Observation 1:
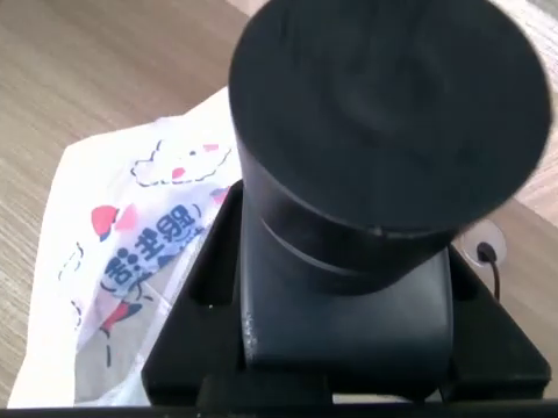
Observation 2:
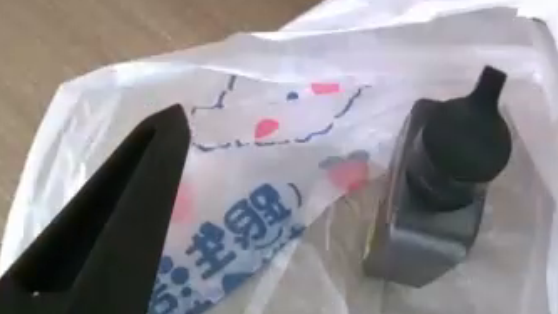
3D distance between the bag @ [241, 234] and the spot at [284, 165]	42 millimetres
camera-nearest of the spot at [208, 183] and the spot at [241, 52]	the spot at [241, 52]
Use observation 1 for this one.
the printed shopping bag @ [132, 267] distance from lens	341 millimetres
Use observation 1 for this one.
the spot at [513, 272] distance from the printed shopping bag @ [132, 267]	408 millimetres
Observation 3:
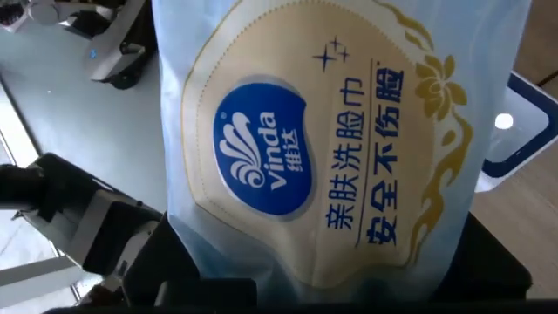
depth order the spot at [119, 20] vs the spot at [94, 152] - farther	the spot at [94, 152]
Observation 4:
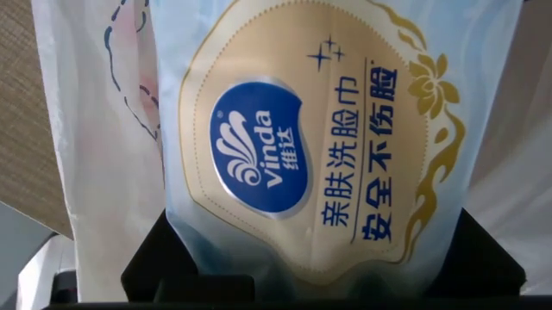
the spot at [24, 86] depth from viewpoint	157 millimetres
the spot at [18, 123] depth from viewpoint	160 millimetres
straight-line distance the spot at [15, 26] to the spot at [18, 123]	53 millimetres
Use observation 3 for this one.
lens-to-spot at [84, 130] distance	1589 millimetres
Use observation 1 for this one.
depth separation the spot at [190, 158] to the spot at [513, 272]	84 millimetres
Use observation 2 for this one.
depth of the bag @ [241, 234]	293 millimetres
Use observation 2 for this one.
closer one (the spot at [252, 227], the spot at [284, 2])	the spot at [252, 227]
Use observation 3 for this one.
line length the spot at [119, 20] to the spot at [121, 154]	644 millimetres
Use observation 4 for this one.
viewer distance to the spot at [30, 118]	161 millimetres
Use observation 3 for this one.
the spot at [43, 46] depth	1764 millimetres
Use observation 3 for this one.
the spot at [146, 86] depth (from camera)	1411 millimetres
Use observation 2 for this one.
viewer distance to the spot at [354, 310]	272 millimetres
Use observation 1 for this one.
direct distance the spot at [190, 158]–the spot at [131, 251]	99 millimetres
